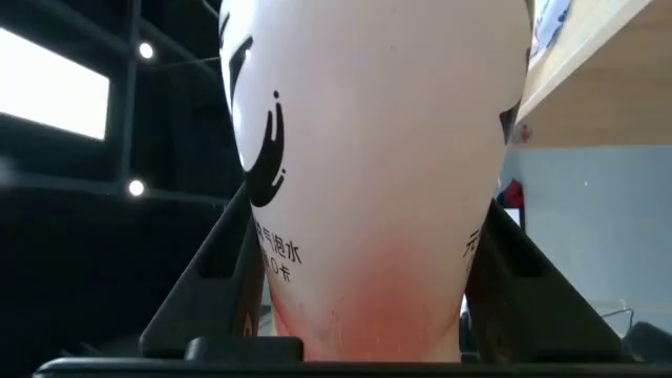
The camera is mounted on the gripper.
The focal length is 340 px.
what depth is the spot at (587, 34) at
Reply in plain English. The z-distance from the camera to the spot at (587, 34) is 32.6 cm.
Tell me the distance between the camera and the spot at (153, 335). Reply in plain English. From where the picture was taken, the spot at (153, 335) is about 6.7 cm away.
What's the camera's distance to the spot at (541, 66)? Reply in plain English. The spot at (541, 66) is at a depth of 44.5 cm.
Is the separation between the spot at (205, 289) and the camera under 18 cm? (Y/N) Y.
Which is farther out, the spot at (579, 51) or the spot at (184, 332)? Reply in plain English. Between the spot at (579, 51) and the spot at (184, 332), the greater distance from the camera belongs to the spot at (579, 51).
